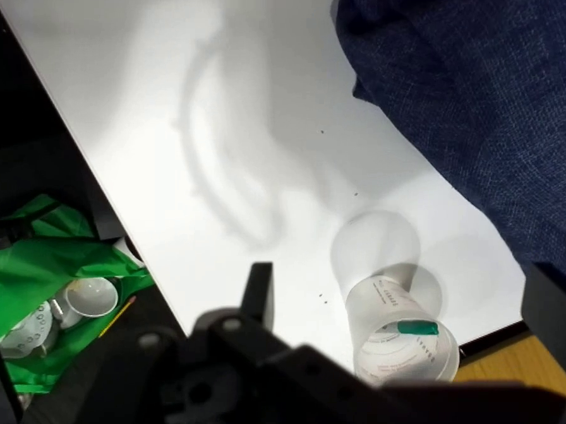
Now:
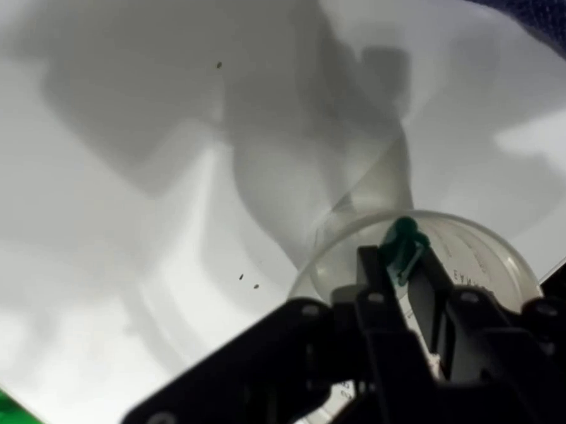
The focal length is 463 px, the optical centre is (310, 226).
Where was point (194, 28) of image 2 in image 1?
[345, 172]
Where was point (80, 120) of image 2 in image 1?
[271, 195]
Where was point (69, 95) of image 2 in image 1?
[272, 182]
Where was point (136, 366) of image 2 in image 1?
hidden
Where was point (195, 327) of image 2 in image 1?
[281, 311]
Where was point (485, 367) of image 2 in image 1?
on the gripper
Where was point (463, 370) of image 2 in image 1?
on the gripper
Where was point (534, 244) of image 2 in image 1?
[457, 324]
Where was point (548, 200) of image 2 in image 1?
[471, 306]
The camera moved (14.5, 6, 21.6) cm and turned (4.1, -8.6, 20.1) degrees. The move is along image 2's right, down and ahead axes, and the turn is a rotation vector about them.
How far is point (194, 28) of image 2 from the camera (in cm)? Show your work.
Same point in image 1: (345, 172)
Lens distortion: small
Corrected for the turn = (345, 172) rotated by (-4.1, 8.6, -20.1) degrees = (399, 183)
Parallax in x = 399 - 194 = 205 px
Pixels from centre = 399 - 310 = 89 px
Depth = (focal length * move right - pixels from centre * move ahead) / parallax = (463 * 14.5 - 89 * 21.6) / 205 = (6713.5 - 1922.4) / 205 = 4791.1 / 205 = 23.4 cm
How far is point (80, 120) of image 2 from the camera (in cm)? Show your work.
Same point in image 1: (271, 195)
Lens distortion: small
Corrected for the turn = (271, 195) rotated by (-4.1, 8.6, -20.1) degrees = (337, 231)
Parallax in x = 337 - 80 = 257 px
Pixels from centre = 337 - 310 = 27 px
Depth = (focal length * move right - pixels from centre * move ahead) / parallax = (463 * 14.5 - 27 * 21.6) / 257 = (6713.5 - 583.2) / 257 = 6130.3 / 257 = 23.9 cm
